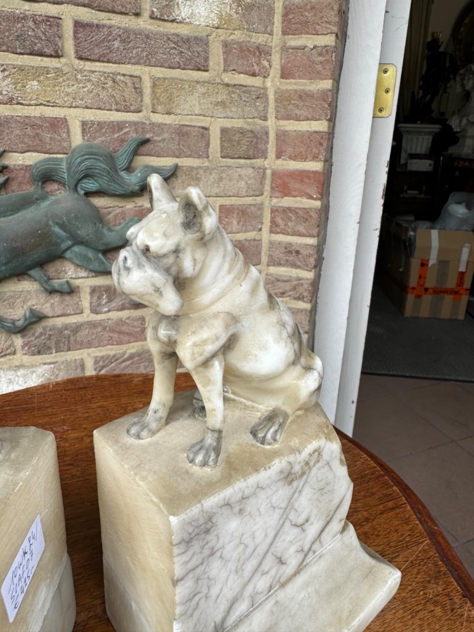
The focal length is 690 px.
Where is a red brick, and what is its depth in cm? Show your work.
Position in the image: (140, 46)
Edge pixels: (75, 38), (208, 55)
Span in the image = sqrt((208 - 75)**2 + (55 - 38)**2) = 134 px
True span ~ 19.7 cm
Distance from the camera = focal length * true span / span in the image = 690 * 19.7 / 134 = 101.4 cm
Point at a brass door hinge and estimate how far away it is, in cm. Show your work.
Position in the image: (385, 90)
Edge pixels: (381, 117), (388, 63)
Span in the image = sqrt((388 - 381)**2 + (117 - 63)**2) = 54 px
True span ~ 9.4 cm
Distance from the camera = focal length * true span / span in the image = 690 * 9.4 / 54 = 120.1 cm
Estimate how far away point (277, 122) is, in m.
1.130
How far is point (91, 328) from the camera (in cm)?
116.2
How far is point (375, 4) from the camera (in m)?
1.108
